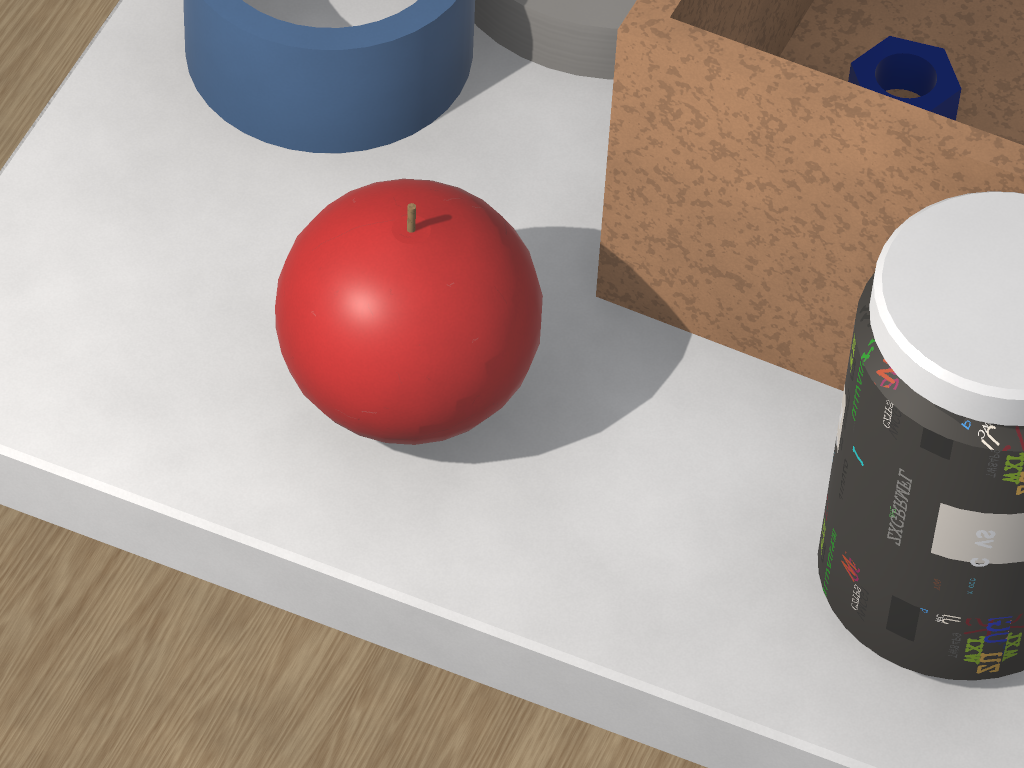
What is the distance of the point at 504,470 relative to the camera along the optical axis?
1.21m

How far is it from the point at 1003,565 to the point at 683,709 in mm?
108

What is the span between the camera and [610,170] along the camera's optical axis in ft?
3.98

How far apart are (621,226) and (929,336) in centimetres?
17.4

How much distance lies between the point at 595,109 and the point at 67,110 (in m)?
0.17

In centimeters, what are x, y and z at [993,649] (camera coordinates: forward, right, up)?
(115.1, 13.9, -7.7)

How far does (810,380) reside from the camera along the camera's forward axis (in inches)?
48.81

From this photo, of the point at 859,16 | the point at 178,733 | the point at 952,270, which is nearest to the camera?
the point at 952,270

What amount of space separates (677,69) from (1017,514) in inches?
6.71

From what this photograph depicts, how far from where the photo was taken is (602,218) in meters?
1.23

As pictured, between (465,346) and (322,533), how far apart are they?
0.247 ft

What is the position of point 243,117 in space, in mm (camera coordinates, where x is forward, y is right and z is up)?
(1292, -87, 86)

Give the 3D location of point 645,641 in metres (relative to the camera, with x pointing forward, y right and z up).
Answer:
(1.174, 0.039, -0.076)

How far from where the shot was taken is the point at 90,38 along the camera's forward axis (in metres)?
2.54

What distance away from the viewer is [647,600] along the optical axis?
1.18 metres

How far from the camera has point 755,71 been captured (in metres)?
1.16

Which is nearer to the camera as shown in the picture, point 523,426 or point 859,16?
point 523,426

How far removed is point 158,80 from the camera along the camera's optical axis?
1311 millimetres

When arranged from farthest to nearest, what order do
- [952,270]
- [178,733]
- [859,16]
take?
[178,733] > [859,16] > [952,270]

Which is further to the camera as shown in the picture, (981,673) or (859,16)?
(859,16)

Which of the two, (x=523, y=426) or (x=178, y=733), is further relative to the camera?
(x=178, y=733)

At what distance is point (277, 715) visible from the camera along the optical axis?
7.280 ft

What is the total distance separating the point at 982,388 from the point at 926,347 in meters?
0.02
